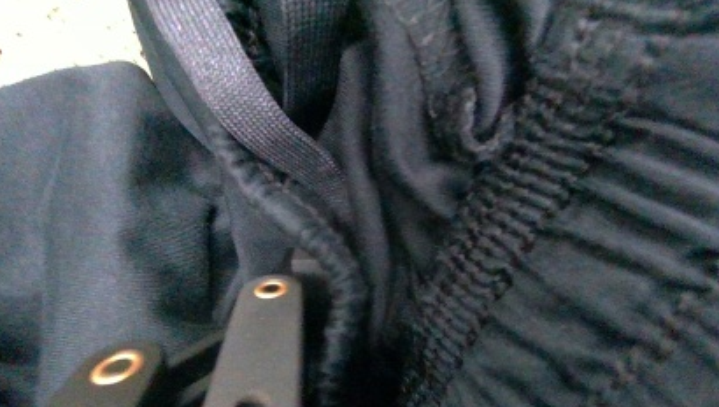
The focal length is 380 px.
Input: Estimate the camera's range to point (192, 174). Roughly is fine. Write numbers in words.
Output: Four inches
Input: Tell me how far into the scene point (148, 174) sits, measured from the camera. Roughly is fine. Write numbers in words.
Output: Four inches
Input: I'd like the distance from the camera to point (218, 48). Roughly is fine. Write numbers in words.
Output: Three inches
Input: Determine whether point (55, 158) is positioned at a distance of less than 3 inches from the camera.
Output: No
Input: I'd like the distance from the camera to point (127, 323). Roughly is fine. Write numbers in words.
Output: Three inches
Input: Report the depth value at point (102, 321). Roughly is fine. Write numbers in words.
Output: Three inches
Input: Estimate the camera's range to point (156, 165). Roughly is fine. Write numbers in words.
Output: Four inches
Input: From point (55, 158), how far is point (148, 174)? Roughly is fine. Write numbers in words.
Output: One inch
